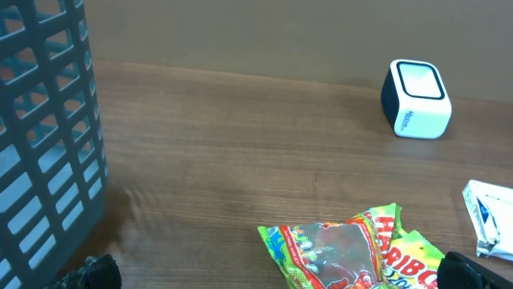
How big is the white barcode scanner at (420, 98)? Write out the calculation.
Actual size ≈ 10.9 cm
Edge pixels: (381, 96), (448, 101)
Size in the image = √((448 - 381)² + (101 - 96)²) = 67 px
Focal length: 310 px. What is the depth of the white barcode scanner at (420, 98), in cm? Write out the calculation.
Distance from the camera = focal length × actual size / size in the image = 310 × 10.9 / 67 = 50.4 cm
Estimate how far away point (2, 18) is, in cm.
16.9
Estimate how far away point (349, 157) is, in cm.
45.2
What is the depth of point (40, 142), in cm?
20.2
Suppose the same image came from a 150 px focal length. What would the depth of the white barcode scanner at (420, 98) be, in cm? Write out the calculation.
Distance from the camera = focal length × actual size / size in the image = 150 × 10.9 / 67 = 24.4 cm
